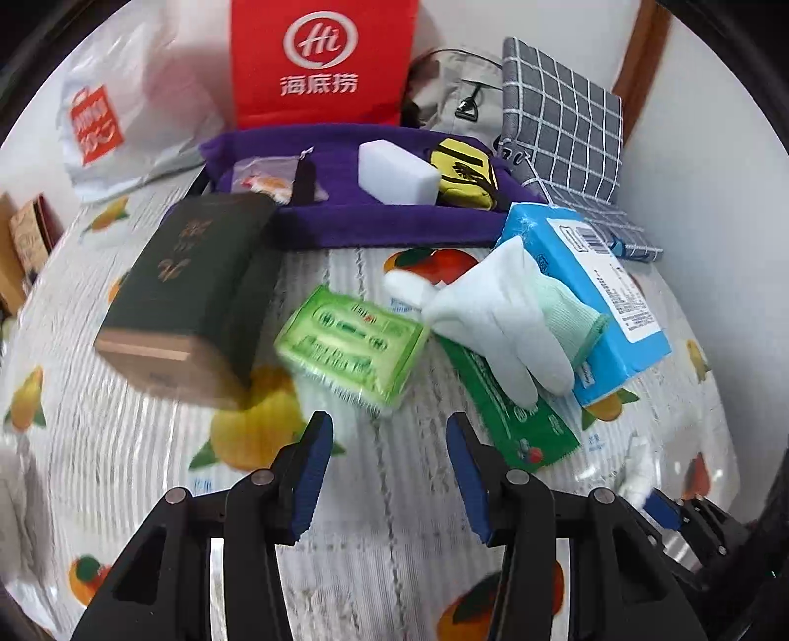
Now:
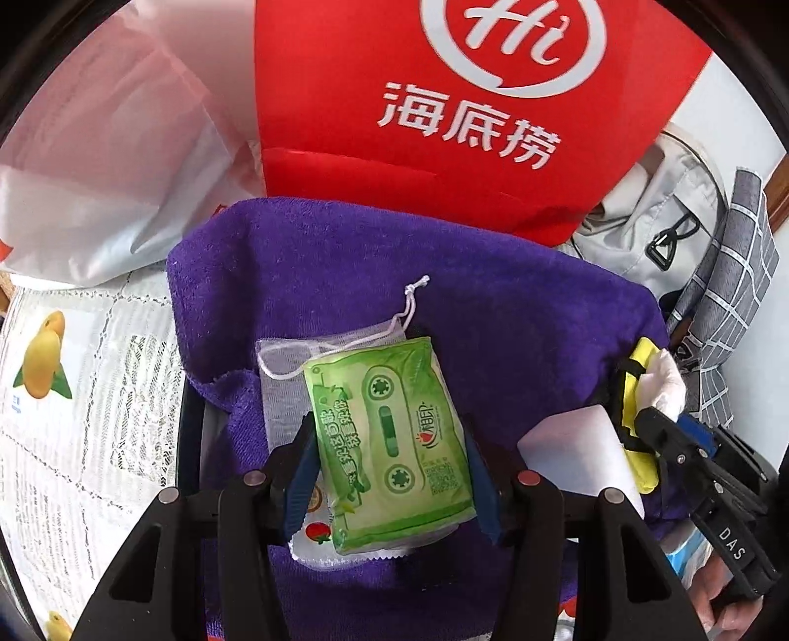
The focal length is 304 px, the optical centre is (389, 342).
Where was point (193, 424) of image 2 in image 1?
[204, 179]
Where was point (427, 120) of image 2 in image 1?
[299, 87]
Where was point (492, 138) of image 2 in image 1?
[327, 86]
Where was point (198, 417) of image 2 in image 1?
[207, 179]
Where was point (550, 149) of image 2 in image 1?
[355, 81]
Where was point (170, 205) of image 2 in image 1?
[198, 138]
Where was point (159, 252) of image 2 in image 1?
[190, 159]
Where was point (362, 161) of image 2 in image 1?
[279, 113]
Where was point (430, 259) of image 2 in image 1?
[312, 139]
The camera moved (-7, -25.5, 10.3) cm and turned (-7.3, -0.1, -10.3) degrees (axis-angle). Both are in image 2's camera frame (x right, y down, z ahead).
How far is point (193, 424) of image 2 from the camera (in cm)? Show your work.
In image 1: (204, 179)
Lens distortion: too large to triangulate
Depth by eye ≈ 10.2 cm
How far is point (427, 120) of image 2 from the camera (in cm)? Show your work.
In image 1: (299, 87)
Lens distortion: too large to triangulate
Depth by eye ≈ 12.1 cm
